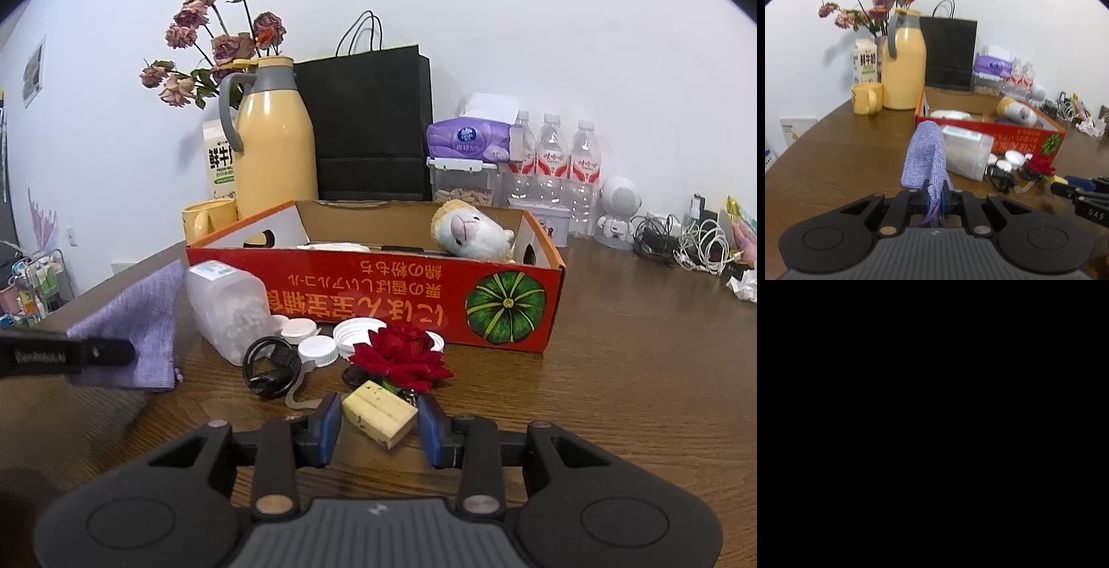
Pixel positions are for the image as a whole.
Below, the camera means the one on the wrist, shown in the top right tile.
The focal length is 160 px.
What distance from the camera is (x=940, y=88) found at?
57.7 centimetres

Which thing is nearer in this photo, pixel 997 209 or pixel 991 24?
pixel 997 209

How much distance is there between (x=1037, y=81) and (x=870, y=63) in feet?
2.476

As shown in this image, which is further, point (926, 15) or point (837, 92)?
point (837, 92)

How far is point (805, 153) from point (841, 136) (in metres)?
0.095

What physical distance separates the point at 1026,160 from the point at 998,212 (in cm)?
22.7

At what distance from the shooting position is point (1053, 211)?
0.181 metres

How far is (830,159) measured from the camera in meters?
0.245

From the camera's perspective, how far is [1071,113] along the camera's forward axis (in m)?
0.618

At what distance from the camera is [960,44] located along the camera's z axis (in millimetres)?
490

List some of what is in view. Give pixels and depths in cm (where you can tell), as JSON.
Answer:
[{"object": "purple woven pouch", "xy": [925, 157], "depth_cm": 15.4}, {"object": "yellow jug", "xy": [904, 71], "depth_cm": 41.3}, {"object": "clear plastic container", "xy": [967, 155]}]

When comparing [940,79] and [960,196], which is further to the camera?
[940,79]

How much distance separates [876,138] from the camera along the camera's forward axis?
0.320 m

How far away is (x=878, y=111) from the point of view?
447 mm

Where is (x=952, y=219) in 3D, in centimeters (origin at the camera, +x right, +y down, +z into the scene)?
(1.9, 8.9, 17.3)

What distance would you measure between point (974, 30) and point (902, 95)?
0.351 metres

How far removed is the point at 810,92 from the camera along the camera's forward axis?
66.4 centimetres

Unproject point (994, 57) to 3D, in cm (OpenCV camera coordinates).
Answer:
(22.0, -32.3, 50.8)
